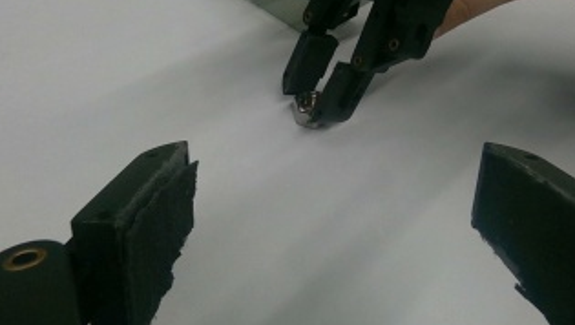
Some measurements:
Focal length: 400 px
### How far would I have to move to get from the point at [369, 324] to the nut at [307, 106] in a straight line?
4.9 inches

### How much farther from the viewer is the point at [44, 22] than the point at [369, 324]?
3.6 inches

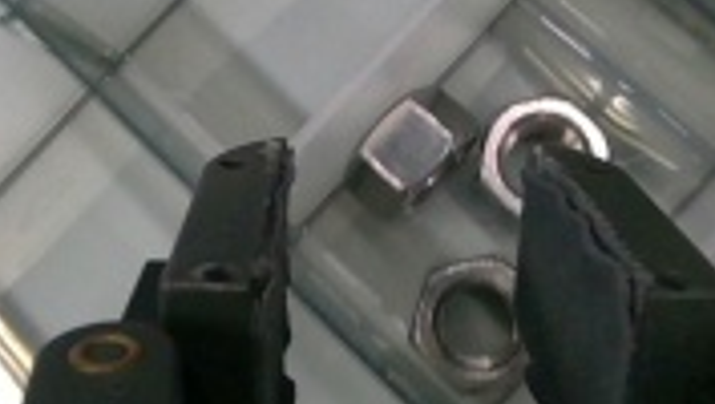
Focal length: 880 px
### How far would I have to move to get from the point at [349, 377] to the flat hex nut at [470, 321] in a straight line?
0.9 inches

